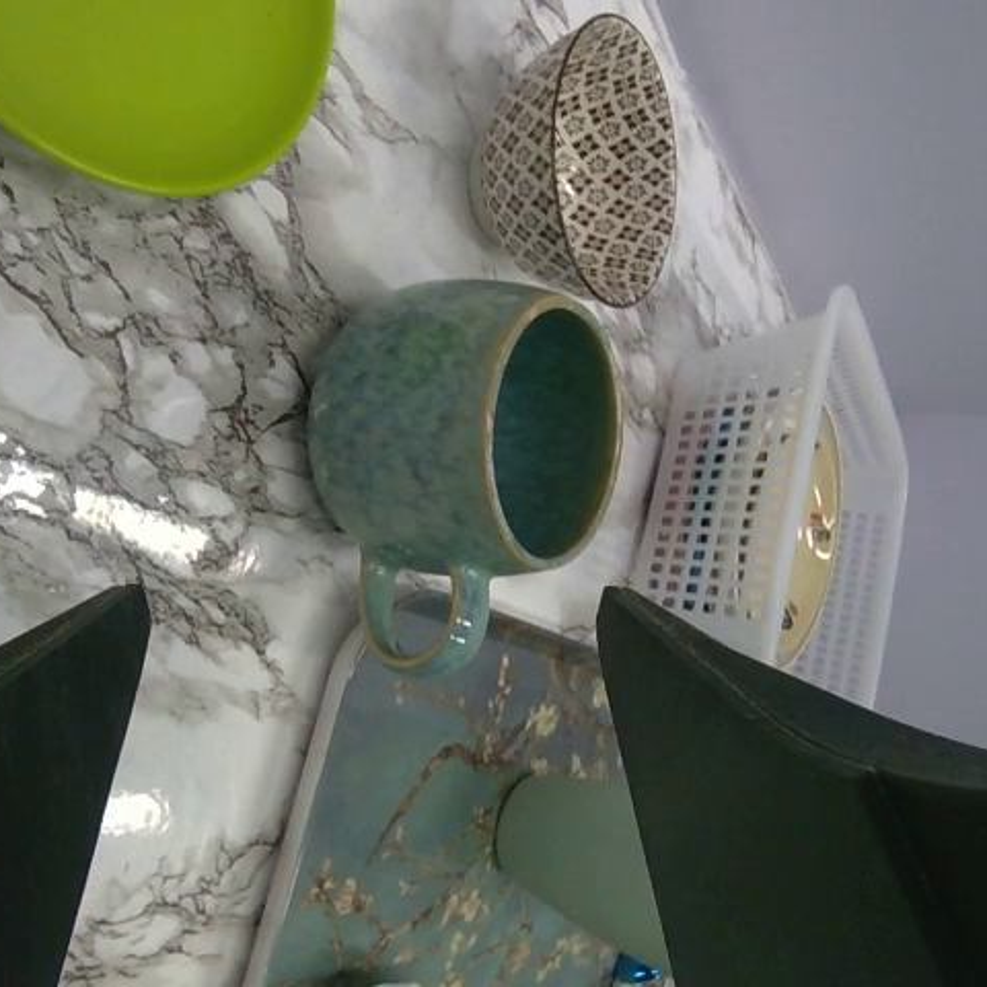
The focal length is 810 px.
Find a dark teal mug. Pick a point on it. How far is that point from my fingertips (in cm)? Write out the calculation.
Where the fingertips would meet: at (369, 605), depth ≈ 14.9 cm
Dark teal mug: at (465, 420), depth ≈ 24.0 cm
Ahead = object depth − fingertip depth = 24.0 − 14.9 = 9.1 cm
Right of the fingertips ≈ 2.5 cm
Down from the fingertips ≈ -4.3 cm
Distance = √(ahead² + right² + down²) = √(9.1² + 2.5² + (-4.3)²) = 10.4 cm
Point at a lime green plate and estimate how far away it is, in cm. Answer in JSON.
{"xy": [163, 97], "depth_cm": 23.6}
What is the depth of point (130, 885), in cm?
25.8
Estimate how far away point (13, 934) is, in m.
0.101
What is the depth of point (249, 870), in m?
0.297
